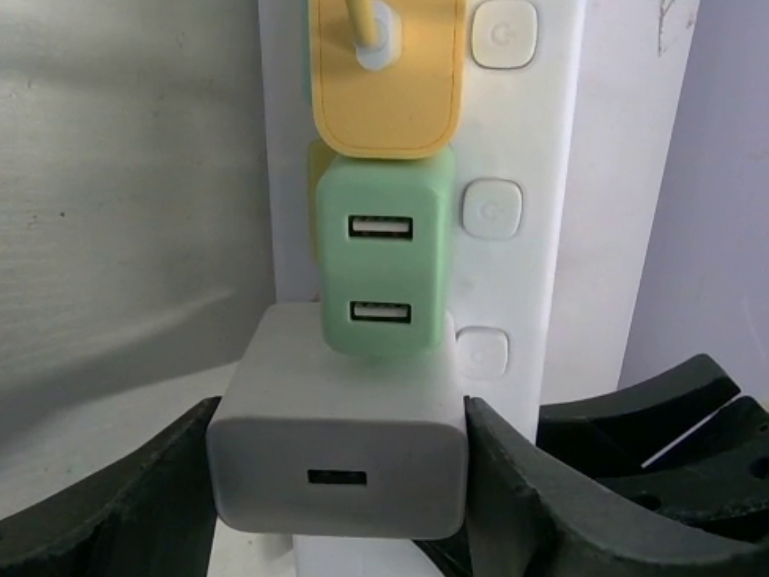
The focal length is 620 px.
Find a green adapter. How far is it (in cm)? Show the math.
Location: (377, 271)
Opposite edges: (384, 161), (384, 358)
Span in pixels = 358 - 161 = 197 px
Real span ≈ 4.0 cm
Distance from the camera = focal length × real span / span in pixels = 620 × 4.0 / 197 = 12.6 cm
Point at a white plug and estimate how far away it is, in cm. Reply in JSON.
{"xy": [339, 467], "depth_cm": 12.0}
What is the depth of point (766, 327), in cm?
56.1
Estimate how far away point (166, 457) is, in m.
0.104
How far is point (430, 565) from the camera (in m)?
0.194
